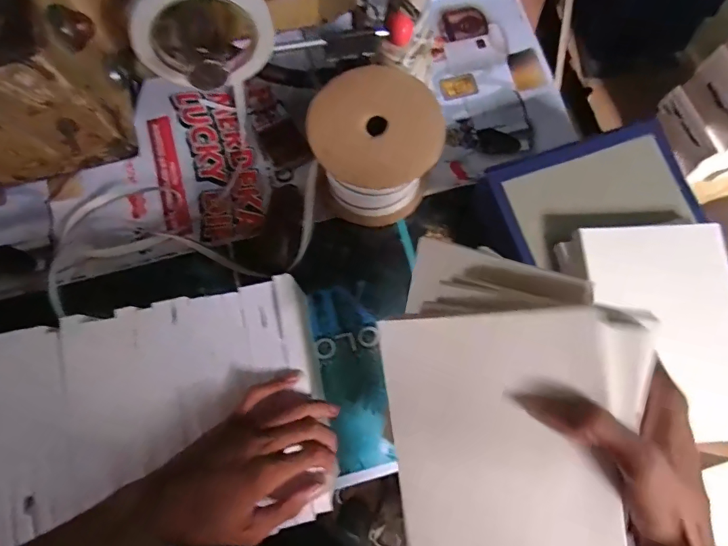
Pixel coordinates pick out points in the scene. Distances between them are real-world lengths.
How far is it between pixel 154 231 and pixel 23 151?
22.5 centimetres

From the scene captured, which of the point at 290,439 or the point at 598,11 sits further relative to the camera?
the point at 598,11

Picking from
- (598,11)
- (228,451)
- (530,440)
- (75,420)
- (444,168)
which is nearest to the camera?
(530,440)

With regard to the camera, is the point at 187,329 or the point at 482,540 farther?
the point at 187,329

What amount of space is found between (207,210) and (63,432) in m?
0.29

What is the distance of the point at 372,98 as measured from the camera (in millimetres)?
483

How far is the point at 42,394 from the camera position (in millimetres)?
379

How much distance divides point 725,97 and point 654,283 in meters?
0.92

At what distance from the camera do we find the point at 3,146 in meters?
0.33

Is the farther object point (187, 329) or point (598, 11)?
point (598, 11)

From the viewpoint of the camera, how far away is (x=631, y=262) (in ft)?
1.54

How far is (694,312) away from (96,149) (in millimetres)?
583

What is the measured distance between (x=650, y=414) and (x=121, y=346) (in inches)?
16.36

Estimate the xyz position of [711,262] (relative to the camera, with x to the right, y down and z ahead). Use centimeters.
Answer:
(34.8, -1.1, 43.9)

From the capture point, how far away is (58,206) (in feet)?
1.84

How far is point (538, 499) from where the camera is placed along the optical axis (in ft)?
0.98

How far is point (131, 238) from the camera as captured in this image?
55.5 centimetres

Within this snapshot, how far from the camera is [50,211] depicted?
55.9 centimetres

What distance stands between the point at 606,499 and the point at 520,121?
1.598 ft

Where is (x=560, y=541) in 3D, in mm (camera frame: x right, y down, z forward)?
(130, 177, 291)

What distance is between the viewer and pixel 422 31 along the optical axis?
1.476 ft

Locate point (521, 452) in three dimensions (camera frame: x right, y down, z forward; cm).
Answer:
(10.9, 12.4, 30.3)

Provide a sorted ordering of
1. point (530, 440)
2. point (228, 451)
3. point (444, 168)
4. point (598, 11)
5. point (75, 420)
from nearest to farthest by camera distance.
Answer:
point (530, 440) < point (228, 451) < point (75, 420) < point (444, 168) < point (598, 11)
